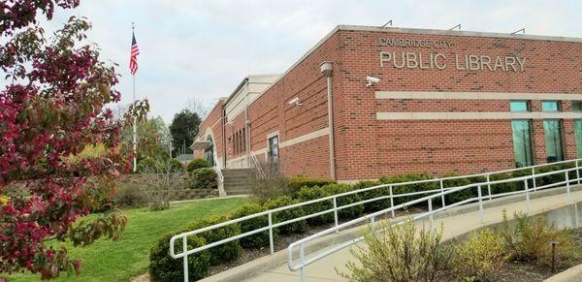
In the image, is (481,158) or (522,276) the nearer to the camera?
(522,276)

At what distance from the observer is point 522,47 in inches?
663

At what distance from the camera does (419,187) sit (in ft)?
42.5

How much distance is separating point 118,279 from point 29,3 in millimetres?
5967

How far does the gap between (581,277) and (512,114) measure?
11.2m

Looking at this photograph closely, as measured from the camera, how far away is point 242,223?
921cm

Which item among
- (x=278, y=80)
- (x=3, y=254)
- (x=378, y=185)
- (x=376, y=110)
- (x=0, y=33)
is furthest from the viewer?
(x=278, y=80)

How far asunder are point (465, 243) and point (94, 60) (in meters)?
4.96

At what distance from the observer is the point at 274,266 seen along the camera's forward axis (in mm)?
8070

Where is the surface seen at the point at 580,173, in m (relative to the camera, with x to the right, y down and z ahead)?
(8.95, 1.02, 15.76)

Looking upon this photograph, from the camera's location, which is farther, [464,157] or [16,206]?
[464,157]

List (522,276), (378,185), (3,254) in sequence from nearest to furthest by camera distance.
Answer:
(3,254), (522,276), (378,185)

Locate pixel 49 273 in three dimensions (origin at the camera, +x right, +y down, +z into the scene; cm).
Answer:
(-135, 74, 285)

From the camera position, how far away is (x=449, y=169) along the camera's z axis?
15609 mm

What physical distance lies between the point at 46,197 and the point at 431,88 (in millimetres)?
14008

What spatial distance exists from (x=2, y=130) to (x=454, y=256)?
15.6ft

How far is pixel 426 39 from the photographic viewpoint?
15812 millimetres

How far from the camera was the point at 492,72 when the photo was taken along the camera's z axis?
647 inches

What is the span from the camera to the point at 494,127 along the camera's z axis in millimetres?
16250

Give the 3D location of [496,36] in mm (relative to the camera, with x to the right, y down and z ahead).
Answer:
(6654, -3398, 16531)

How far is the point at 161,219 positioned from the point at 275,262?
6.61m

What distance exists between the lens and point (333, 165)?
15.5 m
